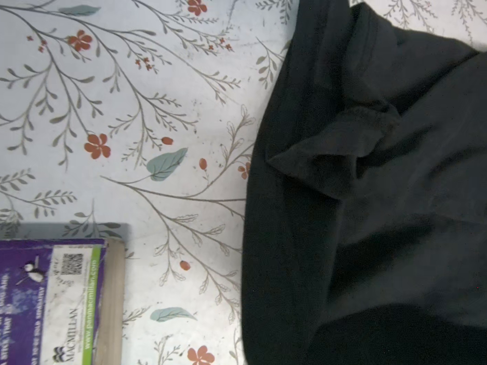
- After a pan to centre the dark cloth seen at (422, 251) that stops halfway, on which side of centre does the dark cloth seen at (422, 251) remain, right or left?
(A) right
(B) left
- (A) right
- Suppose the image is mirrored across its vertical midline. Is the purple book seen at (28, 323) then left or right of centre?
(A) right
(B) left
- (A) right
